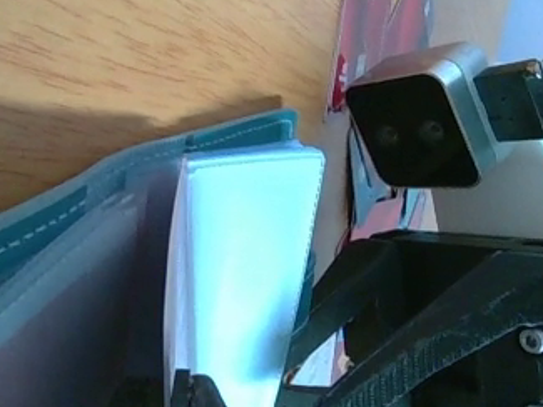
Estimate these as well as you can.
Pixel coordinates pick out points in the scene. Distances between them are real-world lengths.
Judging from the image, how far is point (129, 269) from point (365, 122)? Roughly 14.0 cm in a straight line.
What's the camera's distance to point (512, 249)? The camera is 20.5 cm from point (512, 249).
Depth of point (445, 351) from the viewer? I'd estimate 17.8 cm.
Could you estimate how far point (162, 44) is from the camera? It's 12.1 cm away.
